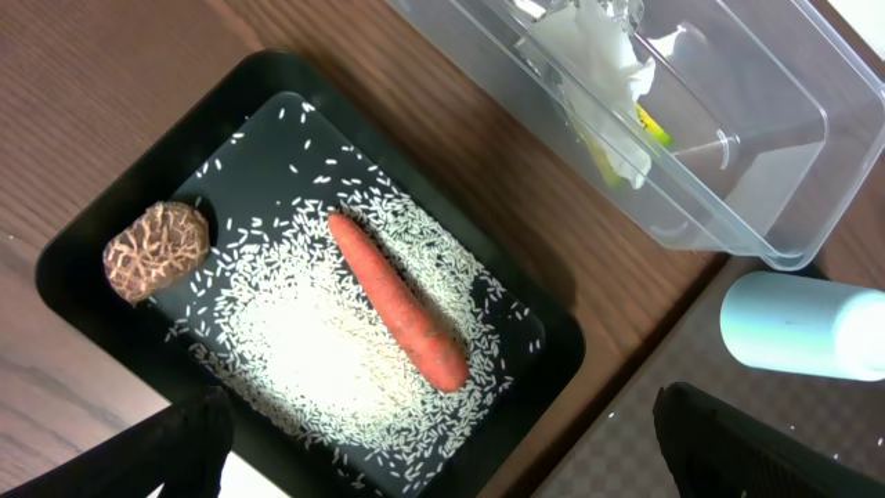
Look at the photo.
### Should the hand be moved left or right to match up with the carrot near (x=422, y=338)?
Left.

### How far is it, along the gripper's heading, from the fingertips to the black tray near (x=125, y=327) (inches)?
5.8 inches.

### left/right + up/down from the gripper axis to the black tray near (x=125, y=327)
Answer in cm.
19.0 centimeters left and 8.6 centimeters down.

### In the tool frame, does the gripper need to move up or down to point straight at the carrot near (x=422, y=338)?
Down.

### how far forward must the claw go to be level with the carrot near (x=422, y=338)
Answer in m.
0.154 meters.

